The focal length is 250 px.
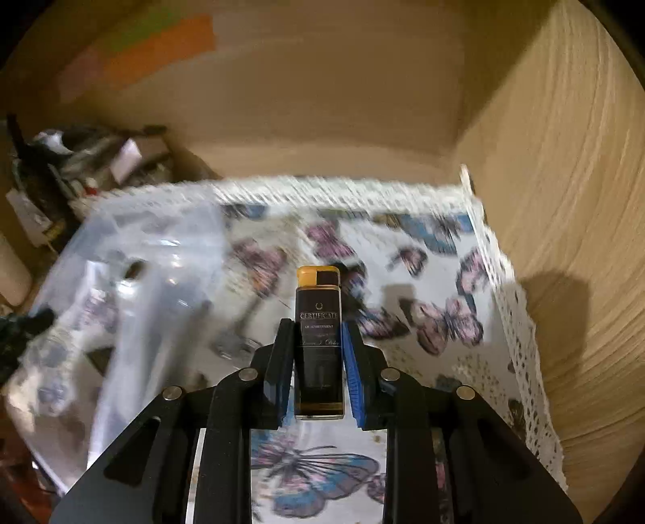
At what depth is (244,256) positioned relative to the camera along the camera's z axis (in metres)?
0.237

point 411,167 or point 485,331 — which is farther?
point 411,167

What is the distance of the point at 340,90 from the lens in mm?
253

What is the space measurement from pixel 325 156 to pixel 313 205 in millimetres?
100

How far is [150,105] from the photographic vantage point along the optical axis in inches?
10.26

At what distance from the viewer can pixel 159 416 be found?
2.03 inches

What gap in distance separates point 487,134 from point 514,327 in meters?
0.193

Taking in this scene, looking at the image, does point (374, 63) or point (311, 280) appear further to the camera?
point (374, 63)

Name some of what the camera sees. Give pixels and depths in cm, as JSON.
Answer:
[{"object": "lighter", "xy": [319, 343], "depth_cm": 11.0}]

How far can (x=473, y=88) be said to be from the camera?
19.0 cm

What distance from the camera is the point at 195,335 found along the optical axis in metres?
0.182

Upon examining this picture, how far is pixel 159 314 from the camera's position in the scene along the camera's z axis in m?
0.193

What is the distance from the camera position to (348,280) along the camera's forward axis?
21.3cm

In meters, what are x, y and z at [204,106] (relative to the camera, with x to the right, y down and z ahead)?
(-0.160, -0.229, 0.274)

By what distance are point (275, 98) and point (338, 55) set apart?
3.96 inches

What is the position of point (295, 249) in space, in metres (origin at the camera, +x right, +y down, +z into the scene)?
(-0.020, -0.018, 0.240)

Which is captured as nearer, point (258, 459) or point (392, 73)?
point (258, 459)

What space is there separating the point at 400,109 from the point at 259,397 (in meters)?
0.333
